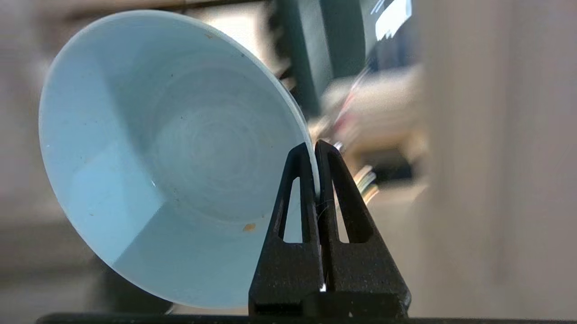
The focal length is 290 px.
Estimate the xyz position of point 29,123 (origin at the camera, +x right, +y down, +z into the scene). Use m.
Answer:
(-0.566, -0.091, 0.630)

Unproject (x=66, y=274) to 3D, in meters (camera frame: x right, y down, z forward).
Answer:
(-0.317, 0.158, 0.411)

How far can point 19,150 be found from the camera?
59.9 cm

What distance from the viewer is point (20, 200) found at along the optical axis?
23.04 inches

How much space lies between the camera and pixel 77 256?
16.38 inches

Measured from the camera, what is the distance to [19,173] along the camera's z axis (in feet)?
1.95

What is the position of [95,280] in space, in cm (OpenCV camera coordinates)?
(-26.8, 16.1, 40.0)

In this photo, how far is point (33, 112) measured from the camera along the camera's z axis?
640 mm

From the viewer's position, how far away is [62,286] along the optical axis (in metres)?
0.41

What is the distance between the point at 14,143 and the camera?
0.59m

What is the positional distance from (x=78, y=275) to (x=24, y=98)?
0.47m

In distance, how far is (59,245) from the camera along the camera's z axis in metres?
0.44

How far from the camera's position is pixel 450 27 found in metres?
0.45
